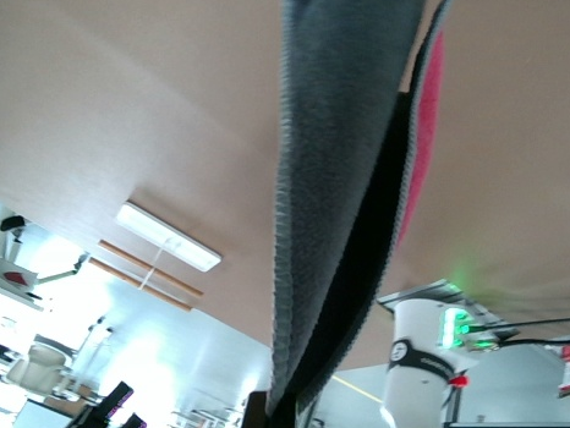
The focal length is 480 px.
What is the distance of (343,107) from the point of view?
0.161 meters

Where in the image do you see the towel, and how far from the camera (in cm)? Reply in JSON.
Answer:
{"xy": [340, 135], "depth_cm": 15.9}

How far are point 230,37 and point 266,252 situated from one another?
1.658 feet

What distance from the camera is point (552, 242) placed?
2.234 ft

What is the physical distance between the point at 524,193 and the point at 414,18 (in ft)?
1.688

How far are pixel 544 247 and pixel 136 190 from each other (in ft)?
2.459

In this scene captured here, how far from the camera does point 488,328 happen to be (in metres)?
0.939

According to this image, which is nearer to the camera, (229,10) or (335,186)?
(335,186)

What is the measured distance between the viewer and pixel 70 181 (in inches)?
40.75

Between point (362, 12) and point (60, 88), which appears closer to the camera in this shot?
point (362, 12)

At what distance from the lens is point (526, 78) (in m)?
0.497

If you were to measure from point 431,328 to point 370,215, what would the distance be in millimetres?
809

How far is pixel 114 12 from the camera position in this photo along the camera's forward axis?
62.6 centimetres

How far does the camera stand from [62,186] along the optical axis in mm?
1062

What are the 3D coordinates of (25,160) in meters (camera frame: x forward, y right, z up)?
(1.025, -0.546, 0.110)

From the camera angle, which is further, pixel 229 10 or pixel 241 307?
pixel 241 307

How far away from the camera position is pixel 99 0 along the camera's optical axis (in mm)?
618

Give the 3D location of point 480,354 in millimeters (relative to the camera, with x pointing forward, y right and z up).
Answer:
(927, 398, -286)
